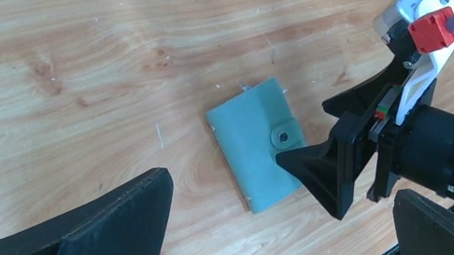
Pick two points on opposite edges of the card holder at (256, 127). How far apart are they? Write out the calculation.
Real size ≈ 10.2 cm
Edges: (240, 95), (287, 194)
Size in the image = √((287 - 240)² + (194 - 95)²) = 110 px
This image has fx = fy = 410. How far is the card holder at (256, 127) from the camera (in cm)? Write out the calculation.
Depth = focal length · real size / size in the image = 410 · 10.2 / 110 = 38.0 cm
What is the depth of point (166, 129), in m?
0.348
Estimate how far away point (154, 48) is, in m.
0.347
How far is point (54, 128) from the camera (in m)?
0.306
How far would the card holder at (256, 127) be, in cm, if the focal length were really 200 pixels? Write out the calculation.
Depth = focal length · real size / size in the image = 200 · 10.2 / 110 = 18.5 cm
